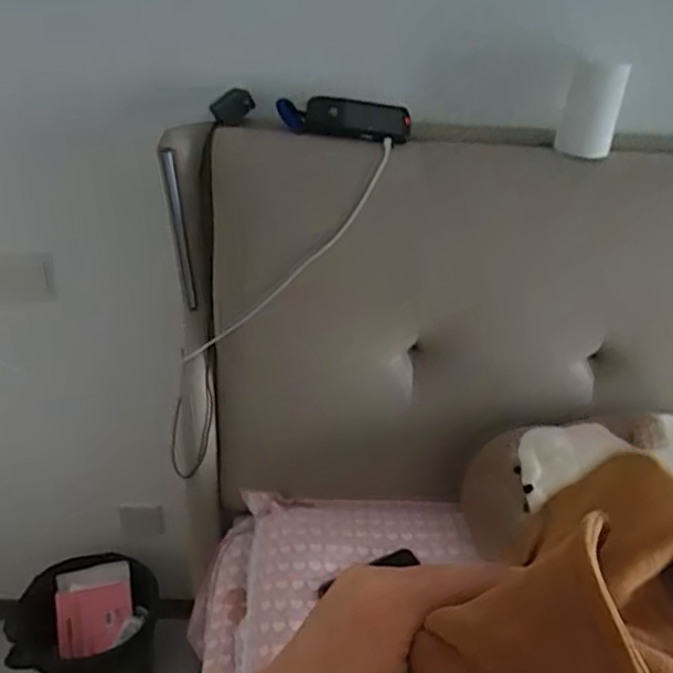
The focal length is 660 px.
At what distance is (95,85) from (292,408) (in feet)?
1.73

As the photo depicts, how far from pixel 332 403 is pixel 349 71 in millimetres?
540

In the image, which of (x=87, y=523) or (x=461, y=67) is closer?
(x=461, y=67)

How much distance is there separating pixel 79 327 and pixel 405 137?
2.484 ft

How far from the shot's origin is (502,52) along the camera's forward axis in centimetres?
123.3

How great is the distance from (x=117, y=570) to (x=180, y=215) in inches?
29.52

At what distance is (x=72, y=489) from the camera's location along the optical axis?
1.38 metres

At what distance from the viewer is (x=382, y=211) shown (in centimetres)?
94.7

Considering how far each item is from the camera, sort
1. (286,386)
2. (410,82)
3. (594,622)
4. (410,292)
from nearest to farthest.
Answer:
(594,622), (410,292), (286,386), (410,82)

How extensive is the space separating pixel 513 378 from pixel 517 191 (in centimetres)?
29.3

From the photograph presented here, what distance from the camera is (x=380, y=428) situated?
1069mm

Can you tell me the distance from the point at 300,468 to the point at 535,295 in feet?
1.54

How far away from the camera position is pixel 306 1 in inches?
33.16

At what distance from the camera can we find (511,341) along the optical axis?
102.7cm

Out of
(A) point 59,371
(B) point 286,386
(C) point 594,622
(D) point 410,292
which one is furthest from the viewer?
(A) point 59,371

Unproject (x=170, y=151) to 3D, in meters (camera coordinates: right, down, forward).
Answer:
(-0.244, -0.272, 0.970)

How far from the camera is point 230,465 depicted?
1089 millimetres

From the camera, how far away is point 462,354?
3.375 ft

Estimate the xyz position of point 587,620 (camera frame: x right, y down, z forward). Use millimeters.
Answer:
(68, 77, 180)

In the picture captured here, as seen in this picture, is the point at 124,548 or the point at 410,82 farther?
the point at 124,548

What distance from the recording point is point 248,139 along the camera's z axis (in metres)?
0.98

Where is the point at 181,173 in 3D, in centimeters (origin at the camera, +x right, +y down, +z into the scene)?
(-23.8, -25.0, 101.4)
